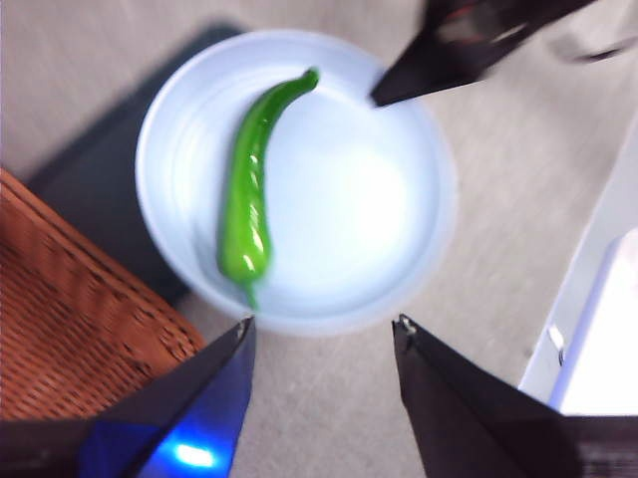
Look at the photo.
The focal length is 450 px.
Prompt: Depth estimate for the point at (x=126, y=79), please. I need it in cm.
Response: Around 41.7 cm.

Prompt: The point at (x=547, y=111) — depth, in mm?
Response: It's 489 mm away.

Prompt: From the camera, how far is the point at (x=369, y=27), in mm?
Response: I'd say 490 mm.

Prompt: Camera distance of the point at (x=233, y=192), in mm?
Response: Approximately 272 mm.

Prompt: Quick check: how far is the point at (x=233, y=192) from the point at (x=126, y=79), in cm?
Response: Close to 22.8 cm.

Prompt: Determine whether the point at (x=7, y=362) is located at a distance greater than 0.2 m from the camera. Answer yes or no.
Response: yes

